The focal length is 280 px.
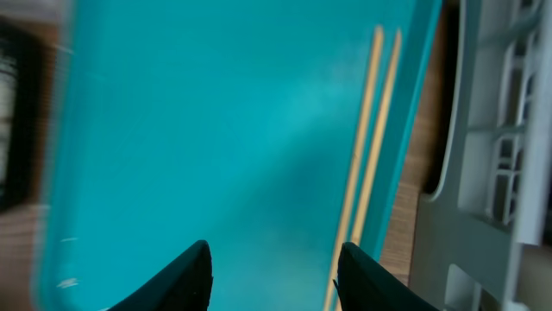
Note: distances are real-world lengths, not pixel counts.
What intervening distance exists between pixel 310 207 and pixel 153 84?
0.593 feet

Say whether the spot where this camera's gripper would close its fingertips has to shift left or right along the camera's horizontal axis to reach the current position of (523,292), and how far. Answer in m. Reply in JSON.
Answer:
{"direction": "right", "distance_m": 0.117}

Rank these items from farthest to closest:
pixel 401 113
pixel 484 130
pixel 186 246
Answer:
pixel 186 246, pixel 401 113, pixel 484 130

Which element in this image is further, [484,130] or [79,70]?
[79,70]

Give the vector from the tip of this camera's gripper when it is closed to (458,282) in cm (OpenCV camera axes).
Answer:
(11.3, 4.3, 7.5)

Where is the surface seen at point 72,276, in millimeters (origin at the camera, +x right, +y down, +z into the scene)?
(-205, 124, 281)

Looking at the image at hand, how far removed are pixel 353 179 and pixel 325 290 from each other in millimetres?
101

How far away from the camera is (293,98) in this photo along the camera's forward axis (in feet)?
0.784

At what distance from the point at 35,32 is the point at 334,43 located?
0.285m

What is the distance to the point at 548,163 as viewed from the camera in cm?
12.6

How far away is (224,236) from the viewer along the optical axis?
0.255 m

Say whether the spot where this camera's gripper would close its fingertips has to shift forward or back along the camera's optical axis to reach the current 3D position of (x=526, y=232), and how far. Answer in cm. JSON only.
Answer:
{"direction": "forward", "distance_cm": 3.4}

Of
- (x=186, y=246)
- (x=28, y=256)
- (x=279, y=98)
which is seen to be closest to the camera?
(x=279, y=98)

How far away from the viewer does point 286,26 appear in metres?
0.236

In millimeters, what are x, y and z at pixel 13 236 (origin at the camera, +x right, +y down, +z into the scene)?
(-273, 86, 291)

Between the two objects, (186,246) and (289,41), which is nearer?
(289,41)

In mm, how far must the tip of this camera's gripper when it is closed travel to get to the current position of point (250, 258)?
170

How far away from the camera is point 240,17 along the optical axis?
242 millimetres

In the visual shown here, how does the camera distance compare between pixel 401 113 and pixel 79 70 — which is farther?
pixel 79 70

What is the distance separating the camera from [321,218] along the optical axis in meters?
0.241

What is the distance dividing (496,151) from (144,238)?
28.8 centimetres

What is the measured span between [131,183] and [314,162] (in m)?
0.174

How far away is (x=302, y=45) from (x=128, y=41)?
0.161 metres

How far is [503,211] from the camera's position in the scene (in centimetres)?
20.7

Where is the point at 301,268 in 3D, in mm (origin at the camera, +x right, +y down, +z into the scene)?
(25, 100, 247)

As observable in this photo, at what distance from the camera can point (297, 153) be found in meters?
0.241

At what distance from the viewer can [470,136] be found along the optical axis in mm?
172
